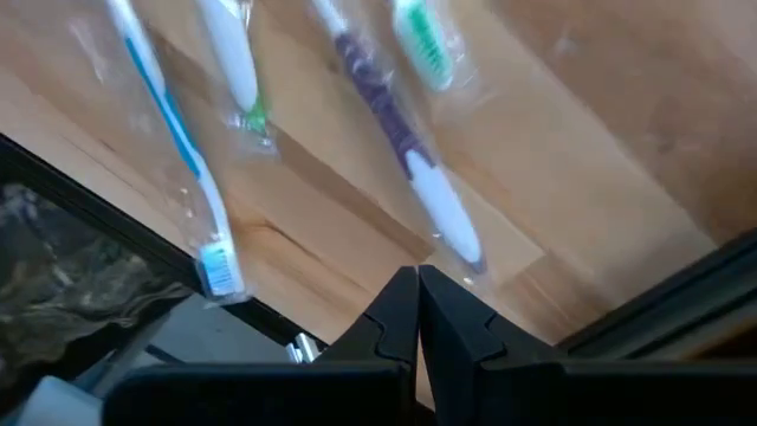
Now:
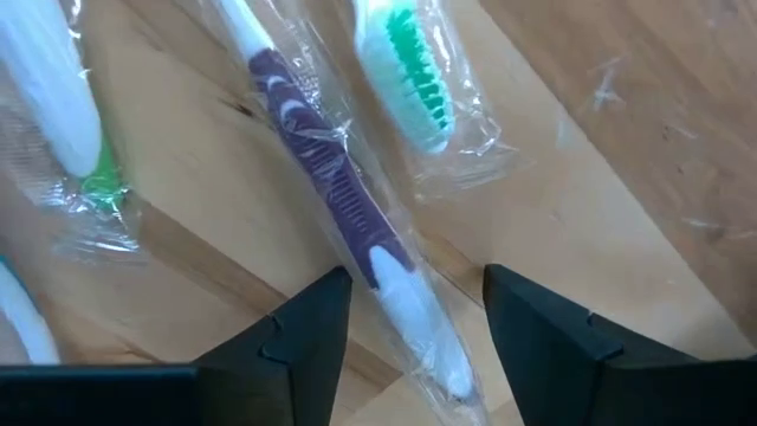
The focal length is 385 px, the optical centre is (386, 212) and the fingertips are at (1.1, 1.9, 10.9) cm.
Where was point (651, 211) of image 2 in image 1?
[610, 127]
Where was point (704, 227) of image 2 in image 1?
[656, 142]
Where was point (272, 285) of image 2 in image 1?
[349, 182]
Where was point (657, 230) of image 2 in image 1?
[617, 143]
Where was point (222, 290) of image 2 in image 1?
[320, 184]
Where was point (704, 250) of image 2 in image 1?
[662, 160]
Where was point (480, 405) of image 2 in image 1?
[487, 274]
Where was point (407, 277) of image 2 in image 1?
[430, 171]
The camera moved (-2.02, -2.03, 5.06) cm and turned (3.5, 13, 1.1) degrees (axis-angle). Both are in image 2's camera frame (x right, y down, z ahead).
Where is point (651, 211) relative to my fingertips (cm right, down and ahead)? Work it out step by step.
Same point in image 1: (610, 127)
Lens distortion: small
Without the rotation = (610, 127) rotated by (-3.5, -13, -1.1) degrees = (502, 155)
Disparity in x = 502 - 651 = -149 px
Pixels from centre = 502 - 386 = 116 px
Depth = (focal length × move right - pixels from centre × move ahead) / disparity = (385 × (-2.02) - 116 × 5.06) / (-149) = (-777.7 - 586.96) / (-149) = -1364.66 / (-149) = 9.2 cm
Right of the camera = (x - centre x) × depth / focal length = (651 - 386) × 9.2 / 385 = 6.3 cm
Down from the camera = (y - centre y) × depth / focal length = (211 - 212) × 9.2 / 385 = 0.0 cm
Offset = (right, down, depth) - fingertips = (6.3, 0.0, 9.2) - (1.1, 1.9, 10.9) = (5.2, -1.9, -1.7) cm
Between the fingers? no
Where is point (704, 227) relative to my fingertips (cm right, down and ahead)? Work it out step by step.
Same point in image 1: (656, 142)
Lens distortion: small
Without the rotation = (656, 142) rotated by (-3.5, -13, -1.1) degrees = (539, 169)
Disparity in x = 539 - 704 = -165 px
Pixels from centre = 539 - 386 = 153 px
Depth = (focal length × move right - pixels from centre × move ahead) / disparity = (385 × (-2.02) - 153 × 5.06) / (-165) = (-777.7 - 774.18) / (-165) = -1551.88 / (-165) = 9.4 cm
Right of the camera = (x - centre x) × depth / focal length = (704 - 386) × 9.4 / 385 = 7.8 cm
Down from the camera = (y - centre y) × depth / focal length = (227 - 212) × 9.4 / 385 = 0.4 cm
Offset = (right, down, depth) - fingertips = (7.8, 0.4, 9.4) - (1.1, 1.9, 10.9) = (6.7, -1.5, -1.5) cm
Between the fingers? no
